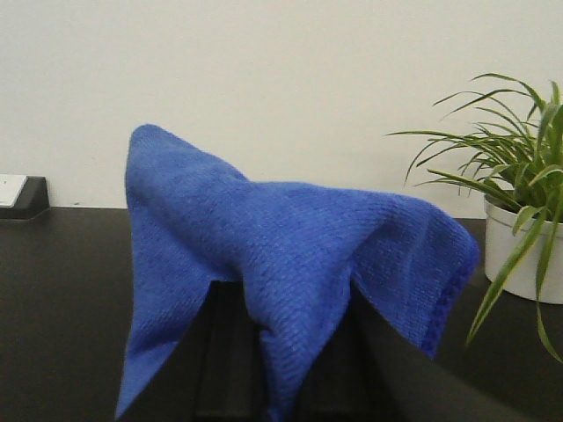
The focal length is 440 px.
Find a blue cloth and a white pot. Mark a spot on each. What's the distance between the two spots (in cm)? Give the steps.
Blue cloth: at (300, 241), depth ~ 9.3 cm
White pot: at (501, 242), depth ~ 62.6 cm
Difference across the image ~ 31.9 cm
Depth difference = 62.6 - 9.3 = 53.3 cm
Distance = sqrt(difference across the image**2 + depth difference**2) = sqrt(31.9**2 + 53.3**2) = 62.1 cm
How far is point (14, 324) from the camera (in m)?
0.534
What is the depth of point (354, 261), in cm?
10.9
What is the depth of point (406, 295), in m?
0.121
